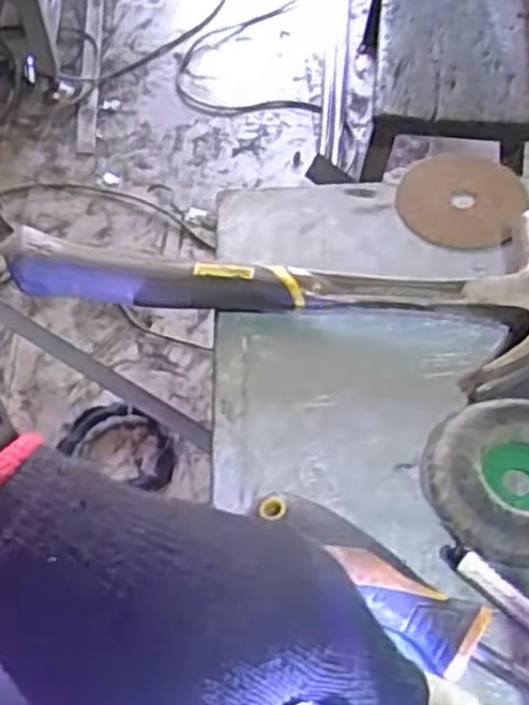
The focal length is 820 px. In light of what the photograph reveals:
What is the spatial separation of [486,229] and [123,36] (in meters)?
2.06

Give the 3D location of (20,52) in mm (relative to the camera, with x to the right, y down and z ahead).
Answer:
(-588, -723, 1989)

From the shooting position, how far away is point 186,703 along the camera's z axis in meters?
0.21

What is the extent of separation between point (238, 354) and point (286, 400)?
0.04 metres

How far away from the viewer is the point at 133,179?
6.204ft

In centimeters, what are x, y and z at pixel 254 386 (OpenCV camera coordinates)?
(-0.6, 1.9, 44.8)

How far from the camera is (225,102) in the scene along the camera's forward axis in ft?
7.14

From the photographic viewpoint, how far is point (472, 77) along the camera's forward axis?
1388 millimetres

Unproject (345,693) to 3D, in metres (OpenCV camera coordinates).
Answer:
(0.022, 0.093, 0.224)

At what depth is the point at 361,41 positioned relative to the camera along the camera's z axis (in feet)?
7.09

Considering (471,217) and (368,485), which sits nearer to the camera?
(368,485)

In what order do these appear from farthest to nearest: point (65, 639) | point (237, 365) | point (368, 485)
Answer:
1. point (237, 365)
2. point (368, 485)
3. point (65, 639)

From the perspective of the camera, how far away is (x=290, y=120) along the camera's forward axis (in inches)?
78.52

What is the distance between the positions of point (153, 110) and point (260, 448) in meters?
1.76

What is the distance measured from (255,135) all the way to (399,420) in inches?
64.20

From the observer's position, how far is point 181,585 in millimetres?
219

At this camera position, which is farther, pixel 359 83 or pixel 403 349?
pixel 359 83

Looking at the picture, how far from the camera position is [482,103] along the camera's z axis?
1.31 meters

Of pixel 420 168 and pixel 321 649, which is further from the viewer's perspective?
pixel 420 168

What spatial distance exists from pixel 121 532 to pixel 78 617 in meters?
0.03

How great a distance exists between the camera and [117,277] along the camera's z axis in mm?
470

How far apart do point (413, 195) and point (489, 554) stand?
245 mm

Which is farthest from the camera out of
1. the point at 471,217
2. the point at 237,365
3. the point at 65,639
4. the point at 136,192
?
the point at 136,192
